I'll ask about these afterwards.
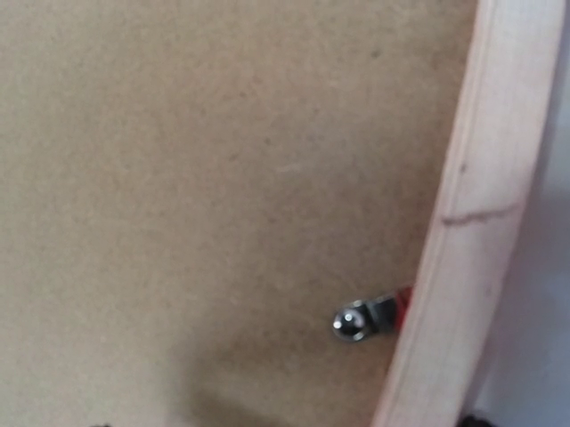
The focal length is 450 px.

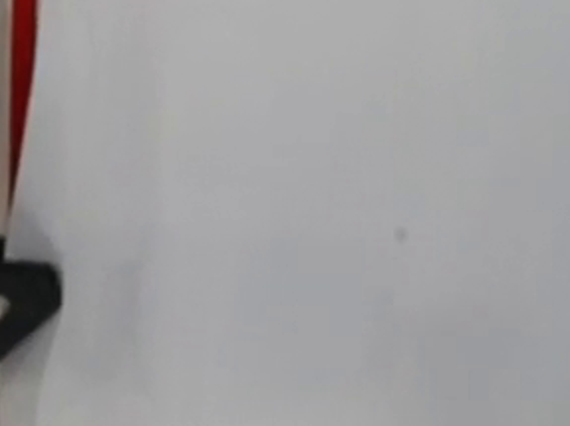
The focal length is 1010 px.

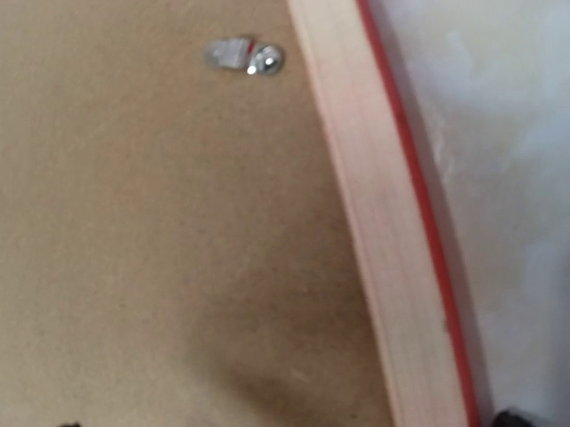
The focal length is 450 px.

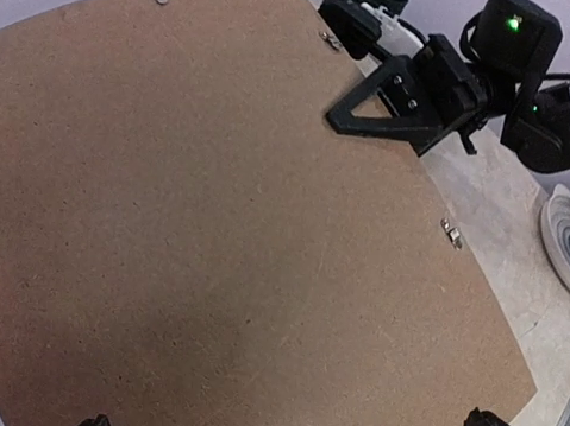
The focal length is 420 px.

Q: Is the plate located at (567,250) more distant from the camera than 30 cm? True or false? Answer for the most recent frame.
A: true
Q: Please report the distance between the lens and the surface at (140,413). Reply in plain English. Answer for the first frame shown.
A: The surface at (140,413) appears at a camera distance of 12 cm.
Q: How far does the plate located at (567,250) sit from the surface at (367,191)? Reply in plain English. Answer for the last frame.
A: The segment joining the surface at (367,191) and the plate located at (567,250) has a length of 43 cm.
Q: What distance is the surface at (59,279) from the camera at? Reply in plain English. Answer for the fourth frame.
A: From where the picture was taken, the surface at (59,279) is about 18 cm away.
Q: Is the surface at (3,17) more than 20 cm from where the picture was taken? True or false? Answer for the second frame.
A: true
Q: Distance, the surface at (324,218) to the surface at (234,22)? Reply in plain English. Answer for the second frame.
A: The segment joining the surface at (324,218) and the surface at (234,22) has a length of 6 cm.
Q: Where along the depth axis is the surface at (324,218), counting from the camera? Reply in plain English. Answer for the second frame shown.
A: From the look of it, the surface at (324,218) is 19 cm from the camera.
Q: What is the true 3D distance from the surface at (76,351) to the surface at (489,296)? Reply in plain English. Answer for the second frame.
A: The Euclidean distance from the surface at (76,351) to the surface at (489,296) measures 23 cm.
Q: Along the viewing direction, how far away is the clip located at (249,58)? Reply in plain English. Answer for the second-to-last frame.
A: The clip located at (249,58) is at a depth of 13 cm.
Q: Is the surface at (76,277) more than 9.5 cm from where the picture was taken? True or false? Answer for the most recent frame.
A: true
